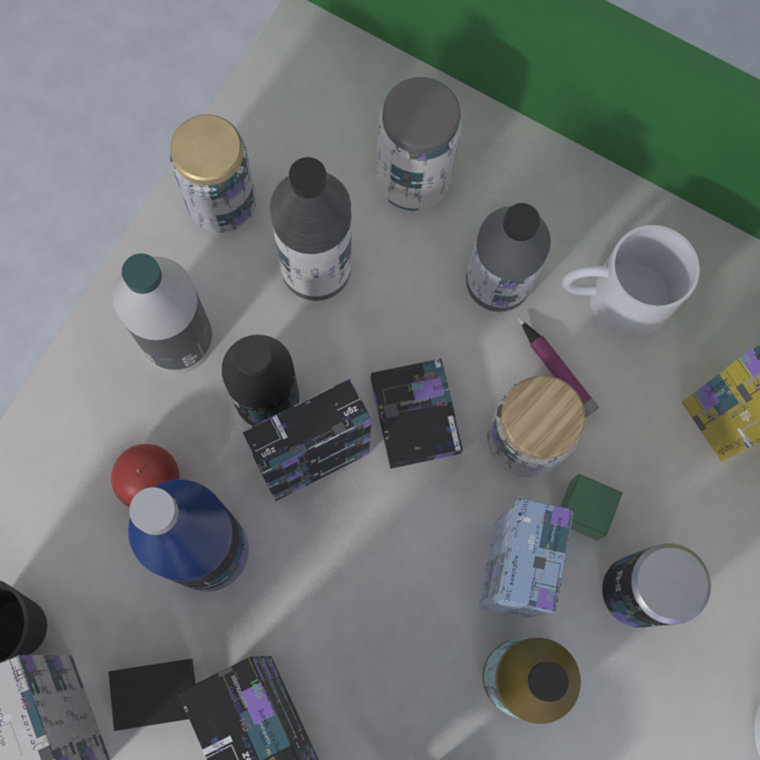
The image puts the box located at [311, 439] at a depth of 35.6 in.
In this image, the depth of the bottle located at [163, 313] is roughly 36.9 in.
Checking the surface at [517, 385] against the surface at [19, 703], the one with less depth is the surface at [19, 703].
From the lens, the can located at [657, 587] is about 36.5 in away.
